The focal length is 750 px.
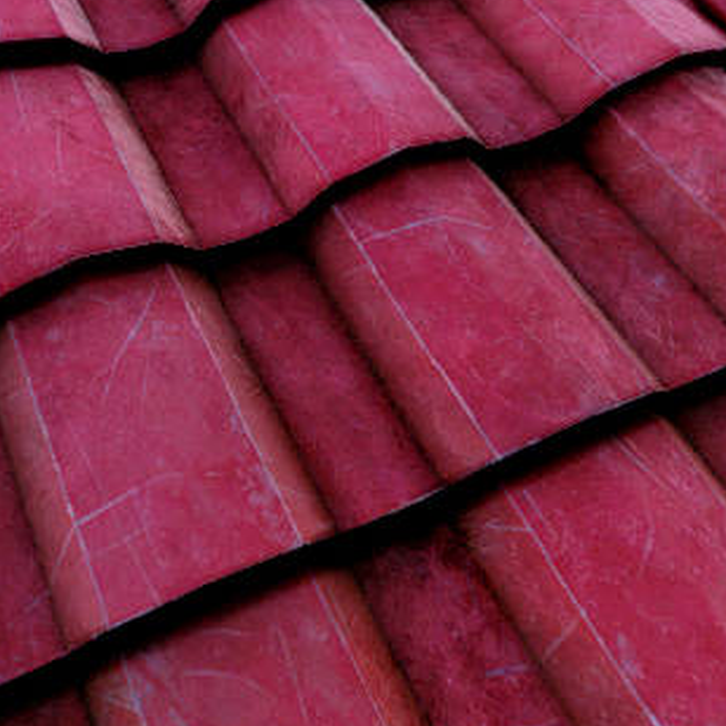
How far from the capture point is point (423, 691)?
0.99m

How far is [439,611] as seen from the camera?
1.06 meters

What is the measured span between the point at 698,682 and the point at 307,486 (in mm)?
518

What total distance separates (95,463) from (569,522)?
63cm

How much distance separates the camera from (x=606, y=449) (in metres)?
1.10

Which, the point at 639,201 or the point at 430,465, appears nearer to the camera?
the point at 430,465

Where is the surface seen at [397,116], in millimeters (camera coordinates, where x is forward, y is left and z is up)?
(1282, -48, 411)

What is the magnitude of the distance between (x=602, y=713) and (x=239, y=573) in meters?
0.47

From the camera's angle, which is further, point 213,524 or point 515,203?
point 515,203

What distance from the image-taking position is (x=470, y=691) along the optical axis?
1.01 metres

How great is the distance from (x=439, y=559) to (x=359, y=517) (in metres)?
0.13

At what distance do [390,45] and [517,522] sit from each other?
2.89 feet

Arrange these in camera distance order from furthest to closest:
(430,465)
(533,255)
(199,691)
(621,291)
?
(621,291) > (533,255) > (430,465) > (199,691)

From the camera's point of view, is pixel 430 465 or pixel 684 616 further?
pixel 430 465

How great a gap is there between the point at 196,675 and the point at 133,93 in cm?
105

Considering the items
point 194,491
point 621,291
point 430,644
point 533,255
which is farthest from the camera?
point 621,291

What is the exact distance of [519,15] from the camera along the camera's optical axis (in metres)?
1.52

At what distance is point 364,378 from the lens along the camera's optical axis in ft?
3.85

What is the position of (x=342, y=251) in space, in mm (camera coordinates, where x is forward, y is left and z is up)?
(1233, 40, 181)

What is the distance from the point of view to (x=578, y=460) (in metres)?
1.09

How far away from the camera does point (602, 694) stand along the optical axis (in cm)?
99

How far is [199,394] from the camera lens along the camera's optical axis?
104 cm

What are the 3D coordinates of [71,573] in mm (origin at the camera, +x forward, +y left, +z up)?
(923, 376, -272)
